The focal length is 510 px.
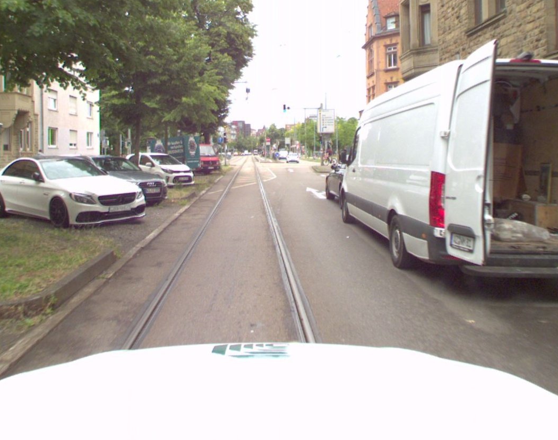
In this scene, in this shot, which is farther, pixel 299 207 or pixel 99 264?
pixel 299 207

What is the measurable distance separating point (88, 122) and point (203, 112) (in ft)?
88.9

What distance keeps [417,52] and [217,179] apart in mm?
12446

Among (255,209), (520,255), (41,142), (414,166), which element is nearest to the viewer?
(520,255)

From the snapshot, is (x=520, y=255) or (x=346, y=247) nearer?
(x=520, y=255)

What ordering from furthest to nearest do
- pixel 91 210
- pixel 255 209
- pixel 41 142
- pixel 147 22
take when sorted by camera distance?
pixel 41 142
pixel 255 209
pixel 91 210
pixel 147 22

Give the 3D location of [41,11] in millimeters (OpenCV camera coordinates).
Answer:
(-2950, -2533, 5903)

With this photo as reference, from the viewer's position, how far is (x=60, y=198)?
9.90 metres

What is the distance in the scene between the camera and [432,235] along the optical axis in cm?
575

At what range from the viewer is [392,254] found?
727cm

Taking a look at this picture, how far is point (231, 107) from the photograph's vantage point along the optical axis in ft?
108

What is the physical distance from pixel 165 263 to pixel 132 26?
394 centimetres

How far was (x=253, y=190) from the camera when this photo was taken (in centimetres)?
2061

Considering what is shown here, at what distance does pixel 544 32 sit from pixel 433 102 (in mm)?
7591

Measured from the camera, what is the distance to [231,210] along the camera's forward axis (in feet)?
44.4

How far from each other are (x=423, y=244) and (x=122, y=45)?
17.1ft

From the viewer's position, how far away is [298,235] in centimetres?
964

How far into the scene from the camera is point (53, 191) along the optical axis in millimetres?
10167

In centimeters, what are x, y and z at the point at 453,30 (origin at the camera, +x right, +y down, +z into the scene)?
(579, -627, 1690)

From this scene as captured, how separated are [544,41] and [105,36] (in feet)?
31.6

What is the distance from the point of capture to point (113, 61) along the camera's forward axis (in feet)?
24.5

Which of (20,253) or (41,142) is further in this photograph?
(41,142)

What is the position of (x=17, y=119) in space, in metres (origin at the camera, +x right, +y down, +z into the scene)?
(-16.78, -6.34, 31.37)
